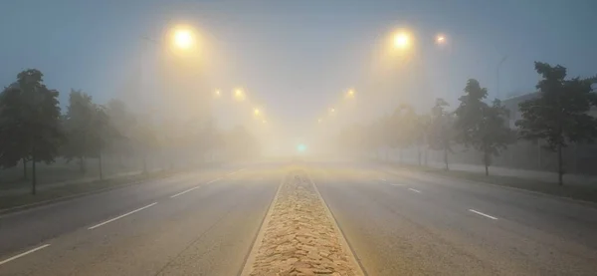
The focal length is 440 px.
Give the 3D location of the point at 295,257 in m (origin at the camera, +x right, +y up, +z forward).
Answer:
(-0.06, -1.98, 7.35)

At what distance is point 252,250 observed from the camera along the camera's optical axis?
8.41 meters

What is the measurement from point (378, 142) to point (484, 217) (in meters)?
58.6

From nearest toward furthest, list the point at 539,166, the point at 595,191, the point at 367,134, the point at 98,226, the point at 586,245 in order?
1. the point at 586,245
2. the point at 98,226
3. the point at 595,191
4. the point at 539,166
5. the point at 367,134

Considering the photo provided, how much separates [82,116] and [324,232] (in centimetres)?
2316

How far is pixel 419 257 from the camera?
7953mm

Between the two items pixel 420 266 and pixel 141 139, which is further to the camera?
pixel 141 139

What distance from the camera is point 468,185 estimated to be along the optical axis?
25.3 meters

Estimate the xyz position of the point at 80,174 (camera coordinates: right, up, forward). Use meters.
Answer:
(-17.40, -2.93, 35.28)

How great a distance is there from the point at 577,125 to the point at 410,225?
44.3 ft

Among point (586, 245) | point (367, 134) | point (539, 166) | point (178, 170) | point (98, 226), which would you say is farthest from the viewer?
point (367, 134)

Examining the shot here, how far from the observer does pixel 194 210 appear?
1515 cm

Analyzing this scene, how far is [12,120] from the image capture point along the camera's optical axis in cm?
2014

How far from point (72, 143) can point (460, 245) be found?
25700mm

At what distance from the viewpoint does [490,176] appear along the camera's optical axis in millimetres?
28547

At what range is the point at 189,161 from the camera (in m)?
64.0

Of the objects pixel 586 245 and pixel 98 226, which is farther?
pixel 98 226

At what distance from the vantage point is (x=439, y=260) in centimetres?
771

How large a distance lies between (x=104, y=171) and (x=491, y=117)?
3321 cm

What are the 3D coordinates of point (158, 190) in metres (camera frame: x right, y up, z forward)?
(-7.55, -2.85, 23.91)

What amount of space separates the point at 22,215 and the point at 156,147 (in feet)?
87.4

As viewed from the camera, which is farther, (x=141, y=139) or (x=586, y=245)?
(x=141, y=139)

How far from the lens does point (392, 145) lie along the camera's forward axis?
6166 centimetres
